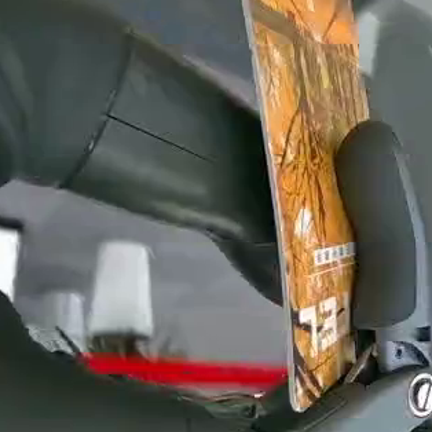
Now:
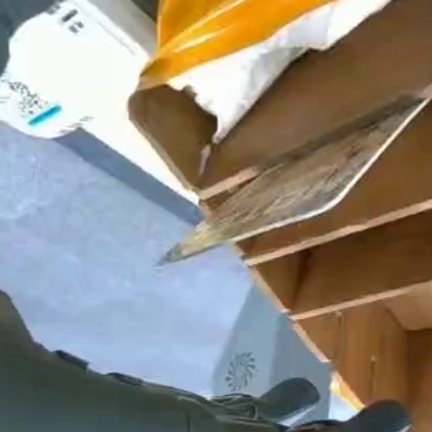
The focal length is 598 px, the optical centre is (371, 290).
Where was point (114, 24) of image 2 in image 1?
out of view
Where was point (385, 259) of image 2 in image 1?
out of view
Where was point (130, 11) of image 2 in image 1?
out of view
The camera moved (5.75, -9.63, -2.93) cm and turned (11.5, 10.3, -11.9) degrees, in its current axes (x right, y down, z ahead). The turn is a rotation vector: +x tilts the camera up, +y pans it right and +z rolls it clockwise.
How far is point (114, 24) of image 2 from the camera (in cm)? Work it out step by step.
Same point in image 1: out of view, so can't triangulate
Estimated depth: about 18.6 cm
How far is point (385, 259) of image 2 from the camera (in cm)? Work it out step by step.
Same point in image 1: out of view, so can't triangulate
Estimated depth: about 18.9 cm
